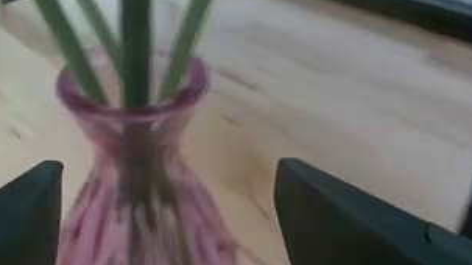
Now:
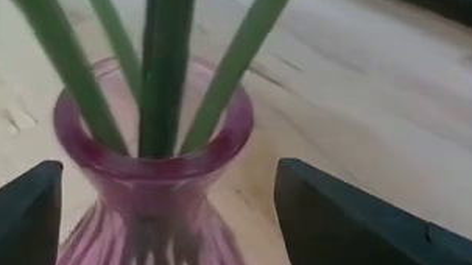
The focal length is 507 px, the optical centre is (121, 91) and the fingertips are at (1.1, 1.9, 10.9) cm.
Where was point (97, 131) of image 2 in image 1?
[90, 92]
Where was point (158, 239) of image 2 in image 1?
[144, 184]
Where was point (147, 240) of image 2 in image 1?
[136, 186]
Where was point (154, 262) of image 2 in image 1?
[145, 211]
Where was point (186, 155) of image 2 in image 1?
[160, 104]
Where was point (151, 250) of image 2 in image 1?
[141, 200]
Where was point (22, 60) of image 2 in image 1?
[23, 82]
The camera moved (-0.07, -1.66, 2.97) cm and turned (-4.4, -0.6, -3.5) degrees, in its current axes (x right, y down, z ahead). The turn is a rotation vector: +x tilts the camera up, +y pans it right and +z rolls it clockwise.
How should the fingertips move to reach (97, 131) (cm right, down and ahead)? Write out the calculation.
In image 1: (90, 92)
Lens distortion: small
Corrected for the turn = (90, 92) rotated by (4.4, 0.6, 3.5) degrees = (96, 51)
Disparity in y = 51 − 131 = -80 px
Pixels from centre = 51 − 91 = -40 px
Depth = (focal length × move down − pixels from centre × move ahead) / disparity = (507 × (-1.66) − (-40) × 2.97) / (-80) = (-841.62 − (-118.8)) / (-80) = -722.82 / (-80) = 9.0 cm
Right of the camera = (x − centre x) × depth / focal length = (97 − 121) × 9.0 / 507 = -0.4 cm
Down from the camera = (y − centre y) × depth / focal length = (131 − 91) × 9.0 / 507 = 0.7 cm
Offset = (right, down, depth) − fingertips = (-0.4, 0.7, 9.0) − (1.1, 1.9, 10.9) = (-1.5, -1.2, -1.9) cm
Between the fingers? maybe
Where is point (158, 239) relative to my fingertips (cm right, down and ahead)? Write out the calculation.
In image 1: (144, 184)
Lens distortion: small
Corrected for the turn = (144, 184) rotated by (4.4, 0.6, 3.5) degrees = (145, 146)
Disparity in y = 146 − 239 = -93 px
Pixels from centre = 146 − 91 = 55 px
Depth = (focal length × move down − pixels from centre × move ahead) / disparity = (507 × (-1.66) − 55 × 2.97) / (-93) = (-841.62 − 163.35) / (-93) = -1004.97 / (-93) = 10.8 cm
Right of the camera = (x − centre x) × depth / focal length = (158 − 121) × 10.8 / 507 = 0.8 cm
Down from the camera = (y − centre y) × depth / focal length = (239 − 91) × 10.8 / 507 = 3.2 cm
Offset = (right, down, depth) − fingertips = (0.8, 3.2, 10.8) − (1.1, 1.9, 10.9) = (-0.3, 1.3, -0.1) cm
Between the fingers? maybe
